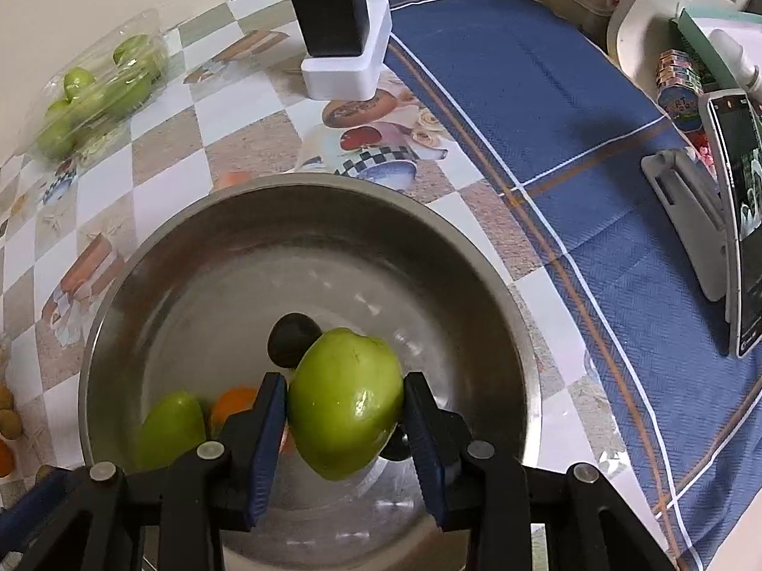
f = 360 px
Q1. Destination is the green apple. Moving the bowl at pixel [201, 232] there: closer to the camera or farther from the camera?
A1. closer

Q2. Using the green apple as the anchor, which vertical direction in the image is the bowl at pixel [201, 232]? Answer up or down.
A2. up

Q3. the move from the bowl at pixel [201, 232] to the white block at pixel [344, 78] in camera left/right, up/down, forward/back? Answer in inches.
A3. 3.2 right, 4.4 up, 0.9 forward

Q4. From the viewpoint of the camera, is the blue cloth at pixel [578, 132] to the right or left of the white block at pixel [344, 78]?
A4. right

